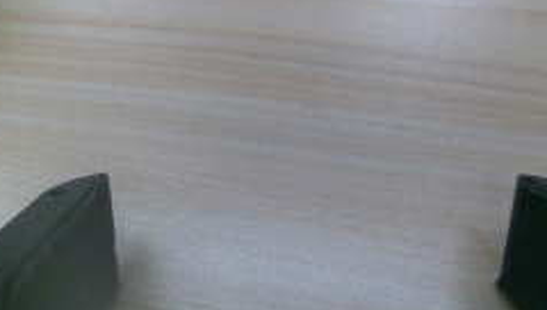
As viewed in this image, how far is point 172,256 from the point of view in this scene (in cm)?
10.6

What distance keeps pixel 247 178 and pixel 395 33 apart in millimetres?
60

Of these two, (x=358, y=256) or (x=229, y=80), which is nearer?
(x=358, y=256)

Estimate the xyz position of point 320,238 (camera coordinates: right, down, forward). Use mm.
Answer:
(10, 18, 108)

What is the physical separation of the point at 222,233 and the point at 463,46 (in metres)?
0.083

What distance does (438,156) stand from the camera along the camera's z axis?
0.390ft

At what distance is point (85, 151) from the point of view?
118mm

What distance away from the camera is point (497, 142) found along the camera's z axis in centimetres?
12.1

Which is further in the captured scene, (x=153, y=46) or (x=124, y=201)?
(x=153, y=46)

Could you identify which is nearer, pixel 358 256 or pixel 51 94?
pixel 358 256

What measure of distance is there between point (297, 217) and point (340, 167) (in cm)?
1.7

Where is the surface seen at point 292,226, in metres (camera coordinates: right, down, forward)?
(0.004, 0.016, 0.109)

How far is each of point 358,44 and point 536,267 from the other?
0.075m

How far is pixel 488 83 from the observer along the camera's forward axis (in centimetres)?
12.9

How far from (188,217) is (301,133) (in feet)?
0.113

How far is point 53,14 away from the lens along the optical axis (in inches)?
5.51

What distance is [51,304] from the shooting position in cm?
6.6

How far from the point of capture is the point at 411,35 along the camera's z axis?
0.451ft

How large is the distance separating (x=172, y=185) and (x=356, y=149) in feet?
0.146

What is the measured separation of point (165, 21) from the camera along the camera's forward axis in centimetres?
13.9

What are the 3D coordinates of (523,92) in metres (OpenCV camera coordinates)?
(0.064, -0.016, 0.128)
